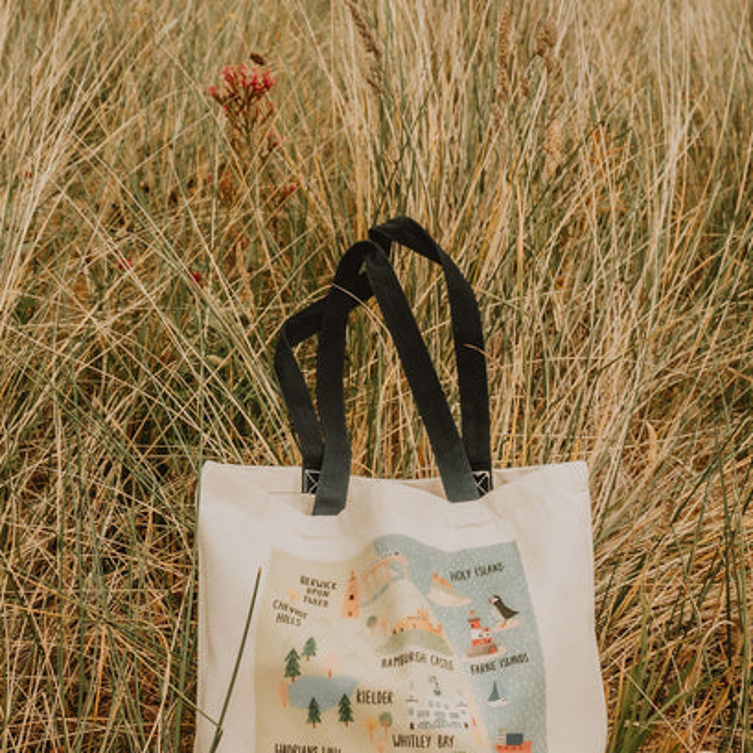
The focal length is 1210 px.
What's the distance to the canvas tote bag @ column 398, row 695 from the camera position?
92.7 centimeters

